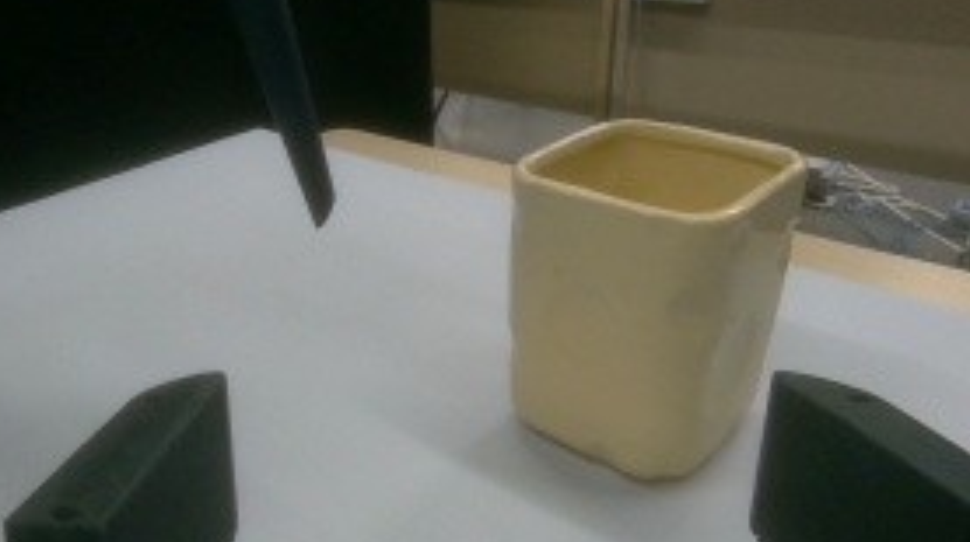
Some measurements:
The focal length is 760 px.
> Find the true width of the cream square cup at pixel (611, 400).
A: 1.1 inches
B: 0.6 inches
C: 2.0 inches
D: 3.7 inches
D: 3.7 inches
